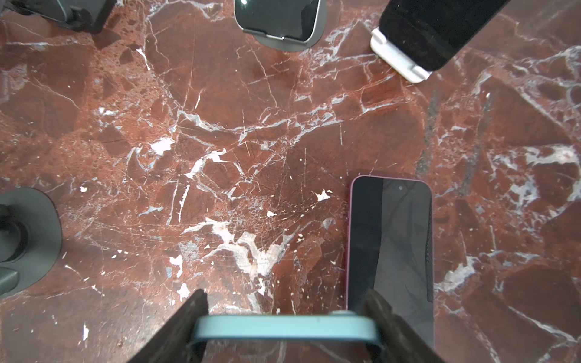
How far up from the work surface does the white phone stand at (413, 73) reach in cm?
1.7 centimeters.

